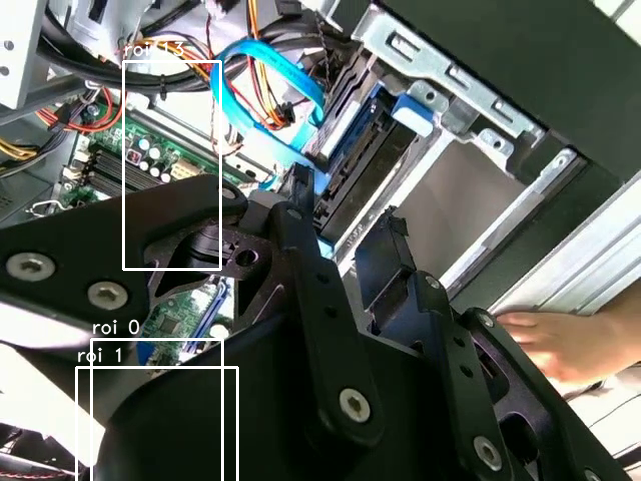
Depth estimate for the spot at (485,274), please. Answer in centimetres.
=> 18.0 cm
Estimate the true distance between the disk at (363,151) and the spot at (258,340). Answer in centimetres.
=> 11.6 cm
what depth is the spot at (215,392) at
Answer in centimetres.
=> 6.3 cm
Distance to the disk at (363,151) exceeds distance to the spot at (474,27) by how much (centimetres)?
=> 4.3 cm
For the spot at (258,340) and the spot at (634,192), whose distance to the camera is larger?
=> the spot at (634,192)
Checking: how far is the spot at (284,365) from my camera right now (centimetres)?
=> 7.4 cm
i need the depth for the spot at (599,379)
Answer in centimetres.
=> 39.7 cm
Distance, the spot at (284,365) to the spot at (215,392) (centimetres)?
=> 1.5 cm
